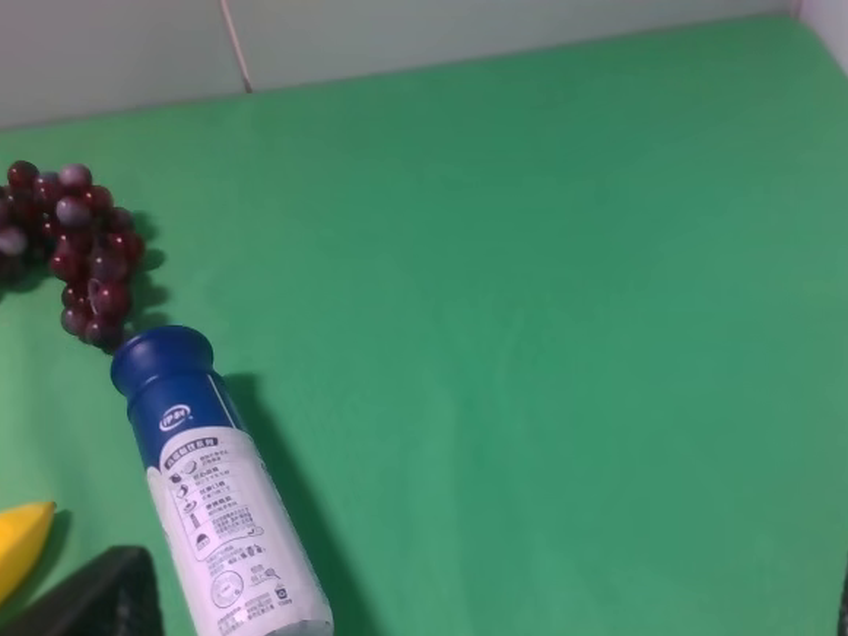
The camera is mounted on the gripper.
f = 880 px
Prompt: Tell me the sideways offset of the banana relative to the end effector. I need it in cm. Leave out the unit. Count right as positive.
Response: -19.2

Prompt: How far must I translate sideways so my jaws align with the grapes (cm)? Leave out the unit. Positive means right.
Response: -21.2

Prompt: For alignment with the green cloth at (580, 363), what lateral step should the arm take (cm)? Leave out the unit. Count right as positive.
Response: +5.8

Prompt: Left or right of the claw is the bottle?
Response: left

